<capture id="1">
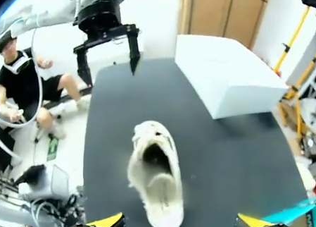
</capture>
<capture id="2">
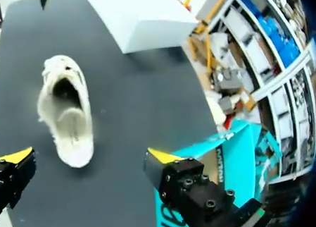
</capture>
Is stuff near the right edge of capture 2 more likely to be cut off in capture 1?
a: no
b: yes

b

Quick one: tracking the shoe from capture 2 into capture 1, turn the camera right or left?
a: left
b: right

b

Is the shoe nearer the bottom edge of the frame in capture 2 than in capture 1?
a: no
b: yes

a

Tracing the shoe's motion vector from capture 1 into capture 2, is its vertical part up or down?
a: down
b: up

b

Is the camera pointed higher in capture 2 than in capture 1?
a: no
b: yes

a

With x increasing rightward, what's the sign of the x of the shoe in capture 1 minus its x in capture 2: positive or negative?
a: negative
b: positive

b

